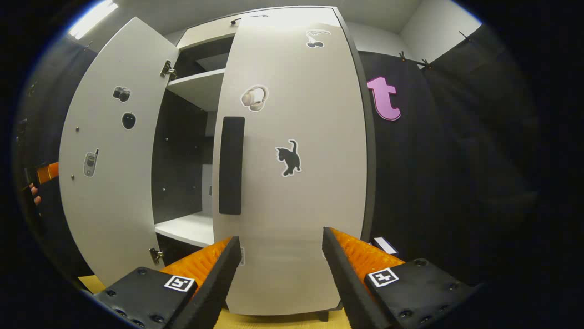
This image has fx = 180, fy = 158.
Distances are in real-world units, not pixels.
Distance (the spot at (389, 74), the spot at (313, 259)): 42.1in
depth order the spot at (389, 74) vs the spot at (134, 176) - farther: the spot at (389, 74)
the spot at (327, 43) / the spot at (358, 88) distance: 5.9in
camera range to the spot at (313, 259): 10.9in
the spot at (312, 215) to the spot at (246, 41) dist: 18.1in
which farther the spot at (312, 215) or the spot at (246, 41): the spot at (246, 41)
